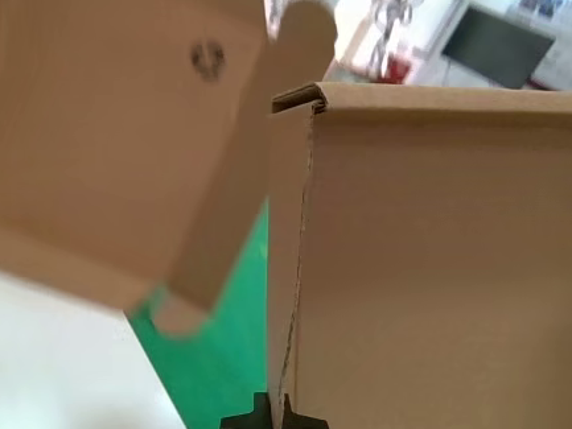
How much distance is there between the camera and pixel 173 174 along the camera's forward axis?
0.464 m

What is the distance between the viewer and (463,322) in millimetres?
228

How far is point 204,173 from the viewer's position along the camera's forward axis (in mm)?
469

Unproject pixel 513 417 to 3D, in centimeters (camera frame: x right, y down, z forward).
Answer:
(10.4, 9.4, 24.6)

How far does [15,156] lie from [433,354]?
37.8 centimetres

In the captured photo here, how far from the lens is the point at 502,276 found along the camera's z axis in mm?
232

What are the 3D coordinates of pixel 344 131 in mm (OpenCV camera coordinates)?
(21, -31, 194)

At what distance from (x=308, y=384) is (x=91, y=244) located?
0.320 m

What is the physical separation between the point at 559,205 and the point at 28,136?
39.8 centimetres

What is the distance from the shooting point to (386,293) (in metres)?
0.212

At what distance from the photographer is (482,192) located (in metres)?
0.220

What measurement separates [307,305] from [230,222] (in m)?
0.273

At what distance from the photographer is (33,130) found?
16.89 inches

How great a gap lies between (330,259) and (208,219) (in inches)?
11.30

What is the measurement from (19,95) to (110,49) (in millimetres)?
86

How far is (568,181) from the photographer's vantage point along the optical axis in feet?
0.773

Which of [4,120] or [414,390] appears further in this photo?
[4,120]

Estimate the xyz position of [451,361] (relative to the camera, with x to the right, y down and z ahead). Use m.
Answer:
(0.071, 0.063, 0.228)

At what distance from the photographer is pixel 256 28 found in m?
0.450

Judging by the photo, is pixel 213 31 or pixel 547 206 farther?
pixel 213 31

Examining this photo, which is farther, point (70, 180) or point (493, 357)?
point (70, 180)
